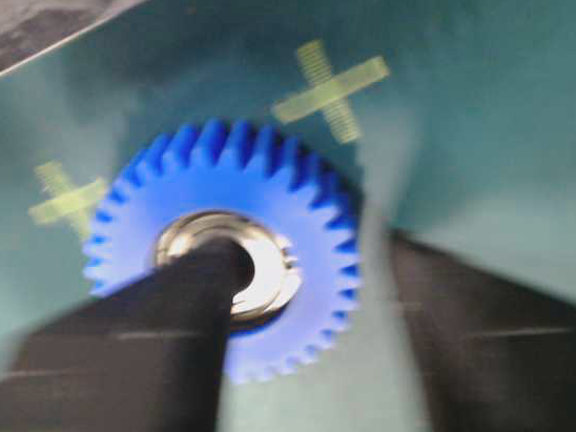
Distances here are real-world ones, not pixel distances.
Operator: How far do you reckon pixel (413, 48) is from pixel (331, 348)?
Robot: Approx. 3.3 inches.
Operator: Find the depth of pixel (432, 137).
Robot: Approx. 6.2 inches.
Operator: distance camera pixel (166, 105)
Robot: Approx. 6.2 inches.
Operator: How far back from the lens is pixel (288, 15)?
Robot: Approx. 5.8 inches.
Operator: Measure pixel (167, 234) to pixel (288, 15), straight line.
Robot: Approx. 2.2 inches.
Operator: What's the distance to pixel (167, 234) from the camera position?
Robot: Approx. 6.3 inches.
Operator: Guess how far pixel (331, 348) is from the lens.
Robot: Approx. 7.3 inches.
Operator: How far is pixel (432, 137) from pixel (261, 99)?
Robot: Approx. 1.6 inches.
